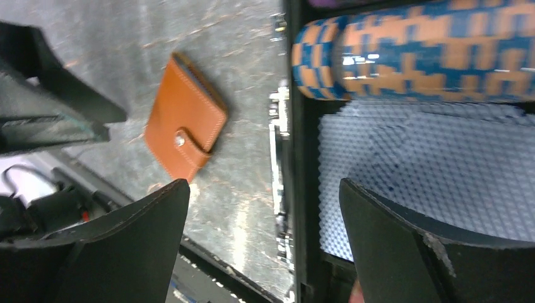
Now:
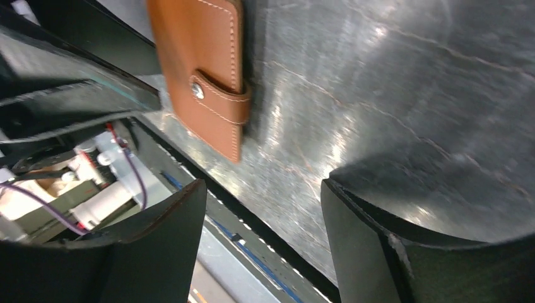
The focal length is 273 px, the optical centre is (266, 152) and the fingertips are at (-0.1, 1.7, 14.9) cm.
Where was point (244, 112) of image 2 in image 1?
[203, 163]
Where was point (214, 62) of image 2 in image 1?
[198, 130]
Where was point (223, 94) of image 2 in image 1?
[195, 148]
